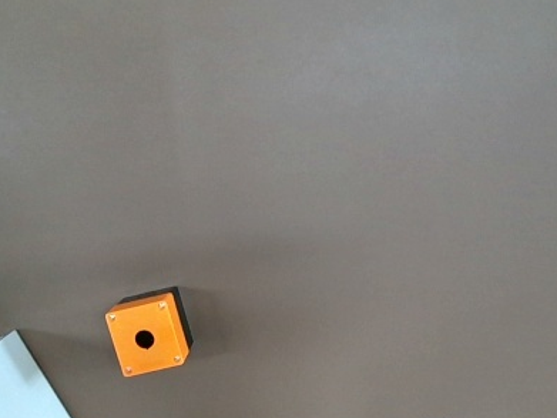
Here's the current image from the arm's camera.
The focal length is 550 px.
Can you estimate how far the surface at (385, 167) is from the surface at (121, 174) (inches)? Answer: around 12.2 inches
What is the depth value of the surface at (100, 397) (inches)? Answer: around 27.3 inches
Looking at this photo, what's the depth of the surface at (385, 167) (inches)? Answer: around 25.4 inches
